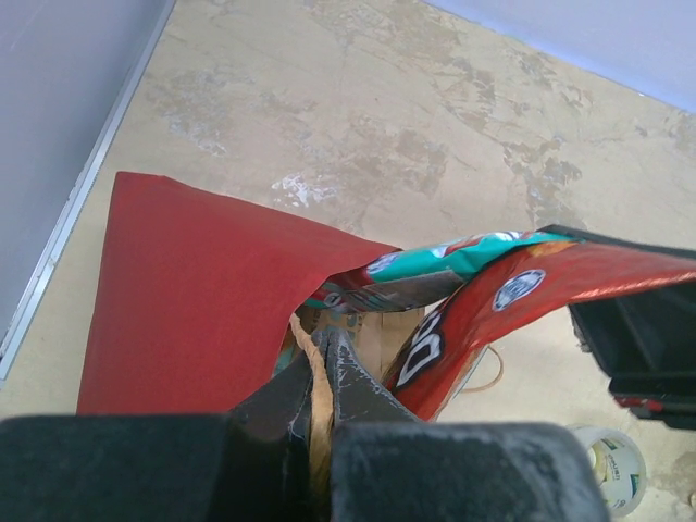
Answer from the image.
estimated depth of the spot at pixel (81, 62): 44.1 centimeters
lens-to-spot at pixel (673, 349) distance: 18.9 centimeters
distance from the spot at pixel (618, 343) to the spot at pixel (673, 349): 2.3 centimeters
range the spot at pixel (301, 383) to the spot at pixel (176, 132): 48.7 centimeters
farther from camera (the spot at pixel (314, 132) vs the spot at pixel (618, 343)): the spot at pixel (314, 132)
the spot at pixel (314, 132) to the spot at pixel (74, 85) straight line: 26.5 centimeters
